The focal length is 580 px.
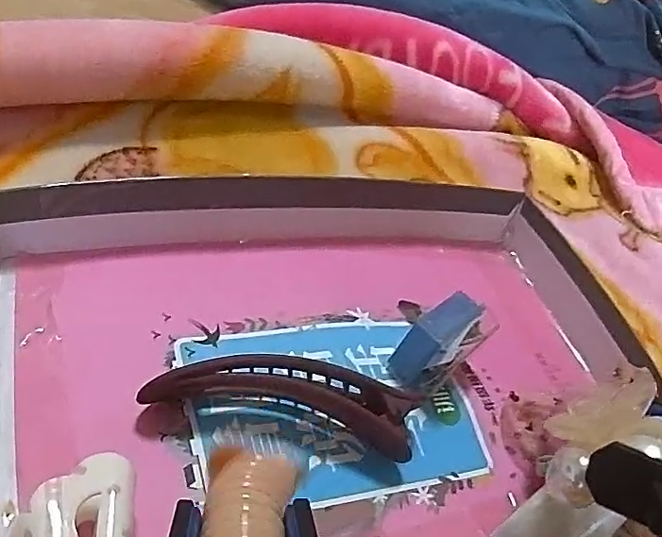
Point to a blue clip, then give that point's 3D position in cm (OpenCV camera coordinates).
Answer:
(439,343), at (4.4, 2.9, 23.2)

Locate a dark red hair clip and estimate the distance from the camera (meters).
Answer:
(289, 390), 0.210 meters

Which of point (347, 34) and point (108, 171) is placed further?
point (347, 34)

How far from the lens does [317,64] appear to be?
0.386 meters

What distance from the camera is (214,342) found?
0.243 meters

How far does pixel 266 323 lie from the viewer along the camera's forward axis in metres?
0.259

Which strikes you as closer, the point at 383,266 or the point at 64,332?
the point at 64,332

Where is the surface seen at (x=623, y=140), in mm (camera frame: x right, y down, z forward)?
(282, -133, 503)

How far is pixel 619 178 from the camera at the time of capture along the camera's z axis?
1.495ft

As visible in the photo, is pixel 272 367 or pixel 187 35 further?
pixel 187 35

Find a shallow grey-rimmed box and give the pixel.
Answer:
[241, 193]

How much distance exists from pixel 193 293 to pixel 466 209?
0.172 m

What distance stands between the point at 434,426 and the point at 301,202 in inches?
5.13

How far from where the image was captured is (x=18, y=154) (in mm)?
311

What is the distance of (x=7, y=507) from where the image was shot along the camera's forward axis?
0.531 ft

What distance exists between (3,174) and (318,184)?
0.585 feet

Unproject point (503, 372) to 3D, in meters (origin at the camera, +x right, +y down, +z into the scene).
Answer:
(0.087, 0.049, 0.279)

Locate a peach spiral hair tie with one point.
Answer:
(246, 527)

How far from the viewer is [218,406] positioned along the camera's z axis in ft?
0.709

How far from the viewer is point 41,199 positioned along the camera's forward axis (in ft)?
0.785

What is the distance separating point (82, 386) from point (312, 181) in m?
0.152
